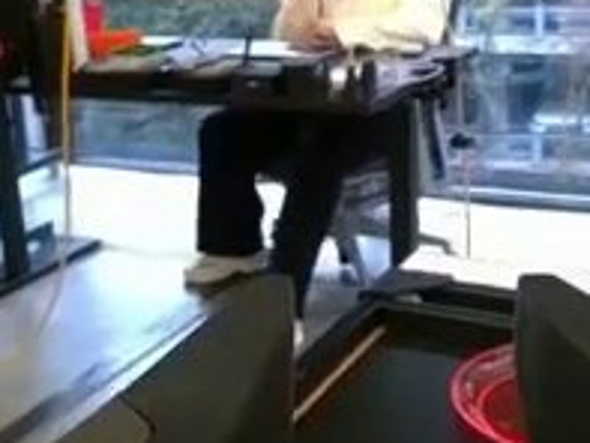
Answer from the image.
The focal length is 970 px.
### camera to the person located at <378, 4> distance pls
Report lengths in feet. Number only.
8.5

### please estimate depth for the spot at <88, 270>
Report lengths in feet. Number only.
10.7

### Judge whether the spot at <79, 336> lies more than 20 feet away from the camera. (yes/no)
No

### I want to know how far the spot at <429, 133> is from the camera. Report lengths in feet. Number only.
8.6

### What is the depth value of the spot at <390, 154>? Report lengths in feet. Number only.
8.3

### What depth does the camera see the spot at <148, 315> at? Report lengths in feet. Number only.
9.6

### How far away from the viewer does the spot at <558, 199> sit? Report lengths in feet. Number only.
11.7

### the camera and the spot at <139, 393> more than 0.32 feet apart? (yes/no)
No

